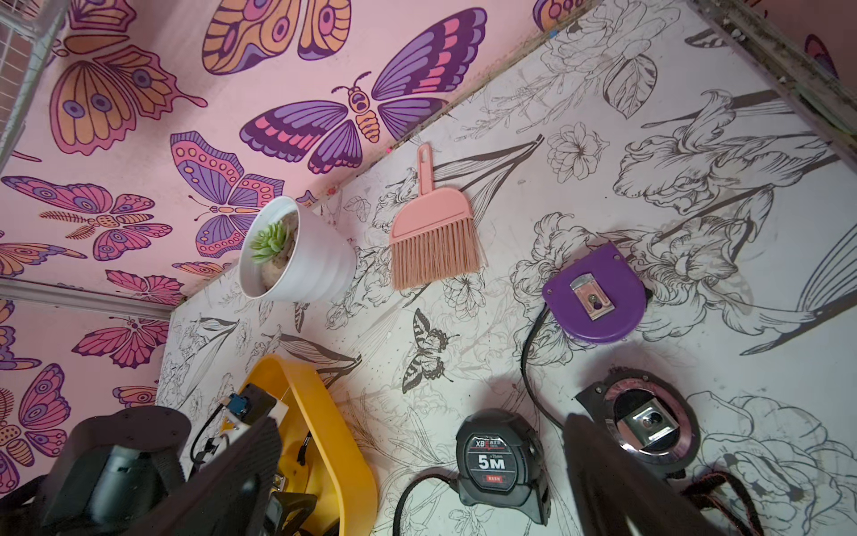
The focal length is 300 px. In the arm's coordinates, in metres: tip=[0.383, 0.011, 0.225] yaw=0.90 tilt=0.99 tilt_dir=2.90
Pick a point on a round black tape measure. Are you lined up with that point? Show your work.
Round black tape measure: at (650, 417)
Going straight down, the gripper lands at: (556, 413)
Gap right in the image ≈ 0.065 m
Gap up in the image ≈ 0.000 m
Image right, in the arm's axes = (cos(yaw), sin(yaw)) = (cos(0.90), sin(0.90)) = (0.622, 0.783)
Image up, in the arm's axes = (-sin(yaw), cos(yaw)) = (-0.783, 0.622)
Move = gap right × image right + gap up × image up = 0.065 × (0.622, 0.783) + 0.000 × (-0.783, 0.622) = (0.040, 0.051) m
Target = tip + move = (0.383, 0.011) + (0.040, 0.051) = (0.423, 0.062) m
Distance to move = √(0.040² + 0.051²) = 0.065 m
Lined up (within 0.02 m)? 0.065 ≥ 0.02, so no
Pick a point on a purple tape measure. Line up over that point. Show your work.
Purple tape measure: at (593, 297)
Going straight down, the gripper lands at: (556, 413)
Gap right in the image ≈ 0.047 m
Gap up in the image ≈ 0.081 m
Image right, in the arm's axes = (cos(yaw), sin(yaw)) = (cos(0.90), sin(0.90)) = (0.622, 0.783)
Image up, in the arm's axes = (-sin(yaw), cos(yaw)) = (-0.783, 0.622)
Move = gap right × image right + gap up × image up = 0.047 × (0.622, 0.783) + 0.081 × (-0.783, 0.622) = (-0.034, 0.087) m
Target = tip + move = (0.383, 0.011) + (-0.034, 0.087) = (0.349, 0.098) m
Distance to move = √((-0.034)² + 0.087²) = 0.093 m
Already lined up (within 0.02 m)? 0.093 ≥ 0.02, so no
